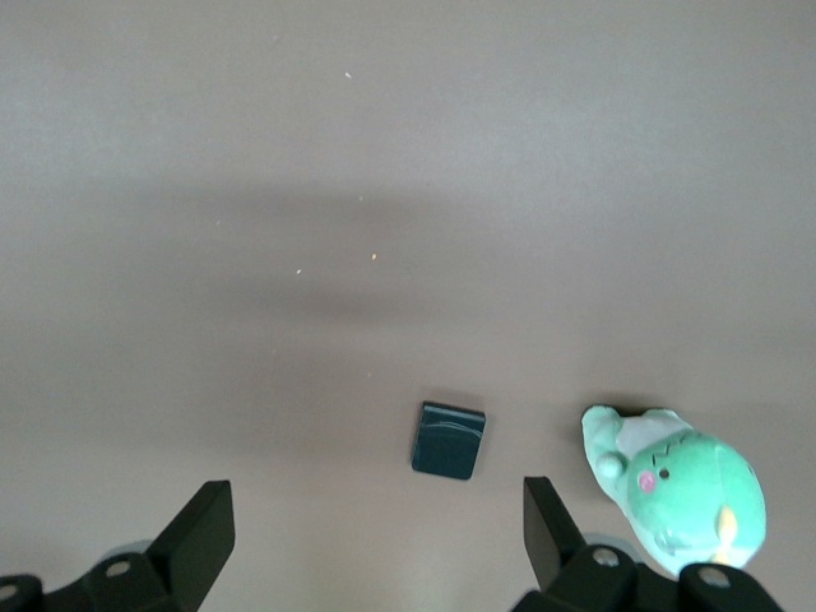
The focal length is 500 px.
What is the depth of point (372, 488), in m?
0.59
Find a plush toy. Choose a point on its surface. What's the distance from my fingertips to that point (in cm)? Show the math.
Where the fingertips would meet: at (378, 487), depth: about 16.4 cm
Plush toy: at (682, 491), depth: about 38.8 cm
Ahead = object depth - fingertip depth = 38.8 - 16.4 = 22.4 cm
Right of the fingertips: about 22.6 cm
Down from the fingertips: about 8.6 cm
Distance = sqrt(ahead^2 + right^2 + down^2) = sqrt(22.4^2 + 22.6^2 + 8.6^2) = 33.0 cm
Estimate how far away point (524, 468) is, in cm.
57.5
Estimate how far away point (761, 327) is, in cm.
51.4
